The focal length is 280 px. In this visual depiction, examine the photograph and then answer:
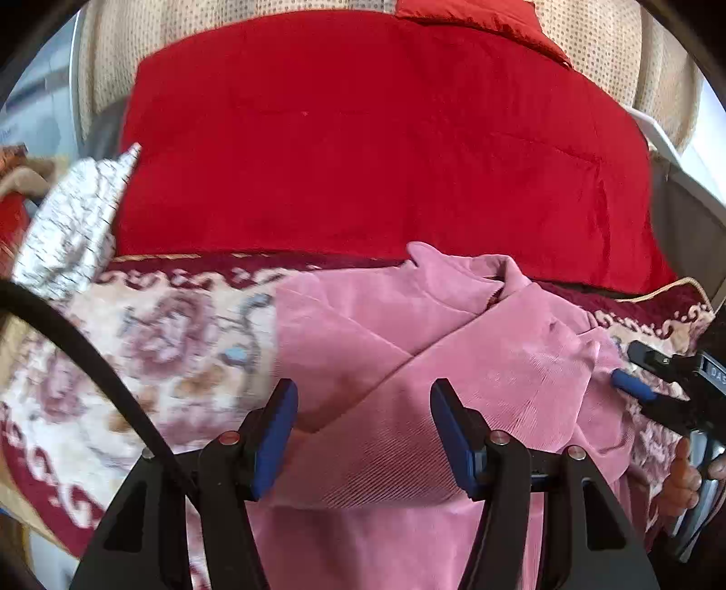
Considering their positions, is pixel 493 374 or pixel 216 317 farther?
pixel 216 317

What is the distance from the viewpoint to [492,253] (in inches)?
15.61

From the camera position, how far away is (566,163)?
0.36 meters

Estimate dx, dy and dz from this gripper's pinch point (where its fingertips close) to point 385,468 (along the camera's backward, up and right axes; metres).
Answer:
(0.014, -0.039, 0.012)

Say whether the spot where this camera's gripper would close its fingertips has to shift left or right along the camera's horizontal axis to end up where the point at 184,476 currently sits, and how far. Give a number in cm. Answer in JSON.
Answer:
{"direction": "left", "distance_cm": 4.8}

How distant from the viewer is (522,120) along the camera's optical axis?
35.0 cm

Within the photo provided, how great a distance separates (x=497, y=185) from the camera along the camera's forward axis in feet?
1.25

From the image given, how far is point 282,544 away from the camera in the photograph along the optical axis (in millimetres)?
128

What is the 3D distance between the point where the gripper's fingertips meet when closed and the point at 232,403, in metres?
0.12

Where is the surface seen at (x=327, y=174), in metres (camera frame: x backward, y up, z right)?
(-0.378, 0.205, -0.050)

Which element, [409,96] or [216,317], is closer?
[216,317]

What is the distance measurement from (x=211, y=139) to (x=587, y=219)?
2.273ft

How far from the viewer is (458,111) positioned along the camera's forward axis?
357mm

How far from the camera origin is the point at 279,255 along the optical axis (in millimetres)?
368

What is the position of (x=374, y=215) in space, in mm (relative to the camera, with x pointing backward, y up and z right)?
(-390, 140, 19)

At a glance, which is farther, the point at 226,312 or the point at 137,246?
the point at 137,246

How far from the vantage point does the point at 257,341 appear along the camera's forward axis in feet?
0.80

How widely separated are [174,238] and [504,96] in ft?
2.08

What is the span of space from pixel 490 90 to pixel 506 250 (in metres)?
0.30

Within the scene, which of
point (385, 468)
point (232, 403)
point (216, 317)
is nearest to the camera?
point (385, 468)

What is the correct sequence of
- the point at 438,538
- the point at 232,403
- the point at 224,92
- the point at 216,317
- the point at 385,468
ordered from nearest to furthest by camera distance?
the point at 385,468 < the point at 438,538 < the point at 232,403 < the point at 216,317 < the point at 224,92

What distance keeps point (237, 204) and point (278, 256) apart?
12.1cm

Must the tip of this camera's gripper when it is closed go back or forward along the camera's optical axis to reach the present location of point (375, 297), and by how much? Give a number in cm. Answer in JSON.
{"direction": "forward", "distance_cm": 15.7}

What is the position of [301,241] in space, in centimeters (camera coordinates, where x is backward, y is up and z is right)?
(-39.2, 10.2, -8.8)

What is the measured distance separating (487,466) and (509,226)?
0.42 metres

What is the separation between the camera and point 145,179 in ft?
1.20

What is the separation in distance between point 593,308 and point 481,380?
35.6 cm
